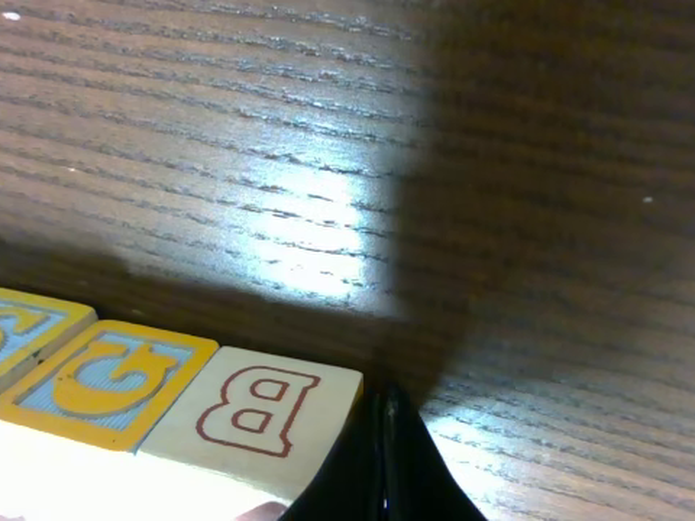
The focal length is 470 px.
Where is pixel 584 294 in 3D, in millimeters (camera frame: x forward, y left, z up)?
(74, -38, -6)

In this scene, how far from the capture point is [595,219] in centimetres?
6.8

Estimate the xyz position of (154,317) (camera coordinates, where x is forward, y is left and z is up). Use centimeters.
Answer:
(10.3, 4.2, -1.2)

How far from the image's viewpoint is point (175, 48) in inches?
2.97

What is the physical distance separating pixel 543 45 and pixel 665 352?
53 mm

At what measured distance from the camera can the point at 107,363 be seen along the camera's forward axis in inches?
3.82

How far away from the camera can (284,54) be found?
7.1 centimetres

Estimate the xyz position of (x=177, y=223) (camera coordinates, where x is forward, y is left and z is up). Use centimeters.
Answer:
(9.0, 3.2, 0.7)

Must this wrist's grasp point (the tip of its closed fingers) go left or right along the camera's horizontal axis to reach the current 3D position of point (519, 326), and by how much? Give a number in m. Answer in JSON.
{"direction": "right", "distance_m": 0.025}

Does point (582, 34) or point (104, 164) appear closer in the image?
point (582, 34)

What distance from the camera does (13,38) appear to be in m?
0.08

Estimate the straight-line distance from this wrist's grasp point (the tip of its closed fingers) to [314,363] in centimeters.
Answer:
1.8

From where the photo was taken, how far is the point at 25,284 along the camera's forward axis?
4.34 inches

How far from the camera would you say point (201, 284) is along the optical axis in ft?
0.31

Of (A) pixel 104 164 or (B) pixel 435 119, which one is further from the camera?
(A) pixel 104 164

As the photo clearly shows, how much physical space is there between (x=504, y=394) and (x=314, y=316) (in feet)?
0.13

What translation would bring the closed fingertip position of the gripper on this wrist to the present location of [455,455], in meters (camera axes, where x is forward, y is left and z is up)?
(0.002, -0.018, -0.006)

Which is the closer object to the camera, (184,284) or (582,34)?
(582,34)

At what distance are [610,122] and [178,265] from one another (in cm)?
7.9

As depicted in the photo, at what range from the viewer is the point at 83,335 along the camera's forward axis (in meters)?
0.10

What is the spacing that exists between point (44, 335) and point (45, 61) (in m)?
0.05

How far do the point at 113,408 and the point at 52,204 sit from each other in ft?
0.14

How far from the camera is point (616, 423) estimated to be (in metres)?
0.08

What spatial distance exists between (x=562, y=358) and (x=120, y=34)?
0.300 ft
